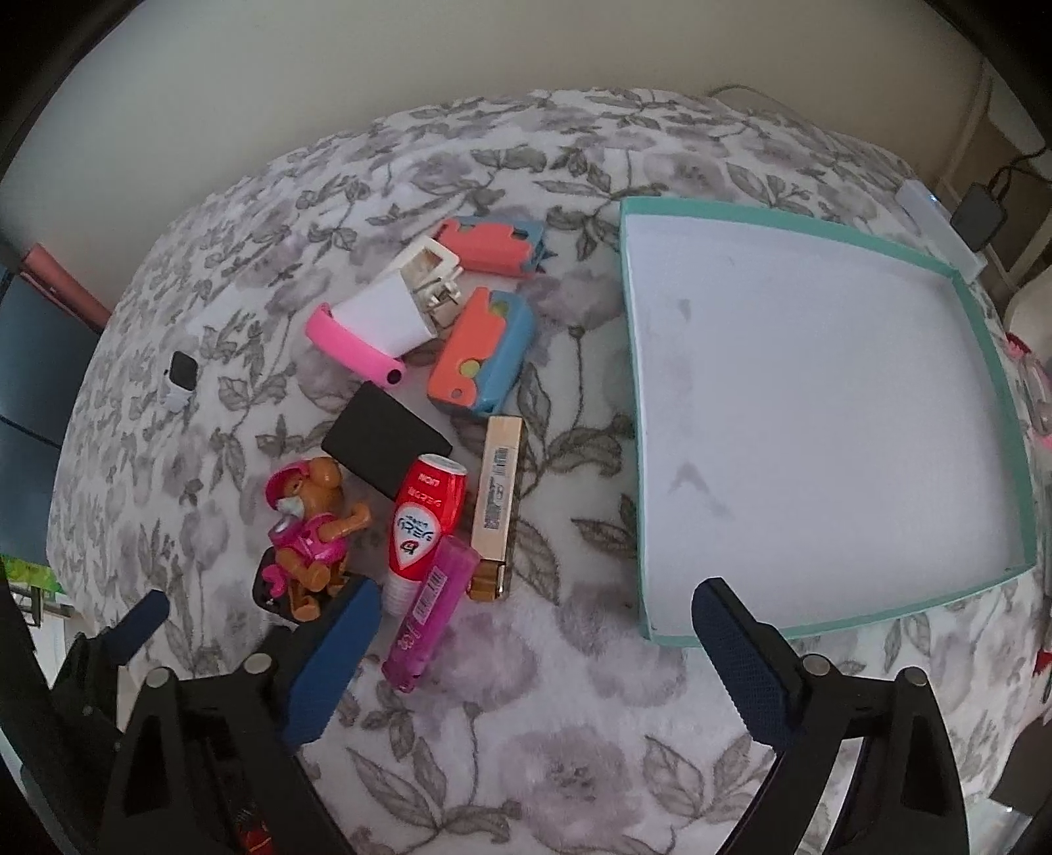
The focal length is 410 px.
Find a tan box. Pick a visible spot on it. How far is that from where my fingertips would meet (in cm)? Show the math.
Where the fingertips would meet: pixel (536, 574), depth ≈ 12.9 cm
Tan box: pixel (505, 431), depth ≈ 17.6 cm
Forward = object depth − fingertip depth = 17.6 − 12.9 = 4.7 cm
Right of the fingertips ≈ -1.3 cm
Down from the fingertips ≈ -5.0 cm
Straight-line distance = √(forward² + right² + down²) = √(4.7² + (-1.3)² + (-5.0)²) = 7.0 cm
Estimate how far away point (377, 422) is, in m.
0.18
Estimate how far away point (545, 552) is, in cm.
17.8
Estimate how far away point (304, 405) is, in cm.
22.4
